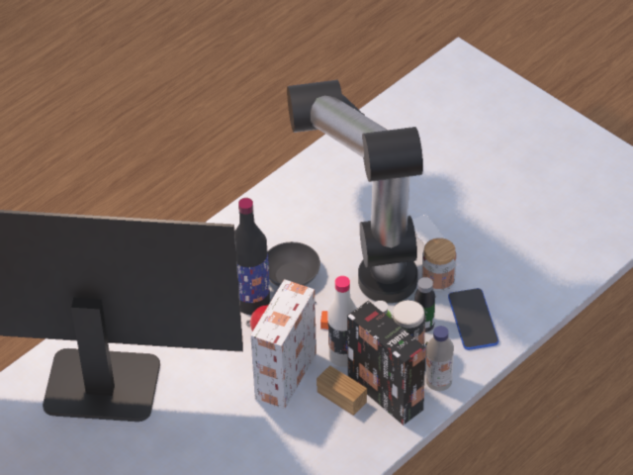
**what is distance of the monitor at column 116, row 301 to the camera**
Roughly 12.8 ft

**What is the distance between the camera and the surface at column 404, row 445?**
Roughly 13.1 ft

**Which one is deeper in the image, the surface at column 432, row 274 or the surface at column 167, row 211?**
The surface at column 167, row 211

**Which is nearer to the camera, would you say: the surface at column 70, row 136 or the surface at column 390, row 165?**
The surface at column 390, row 165

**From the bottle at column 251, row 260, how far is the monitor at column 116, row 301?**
Roughly 1.1 ft

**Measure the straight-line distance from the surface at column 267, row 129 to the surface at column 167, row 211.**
Roughly 1.3 ft

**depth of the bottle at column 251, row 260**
Roughly 13.4 ft

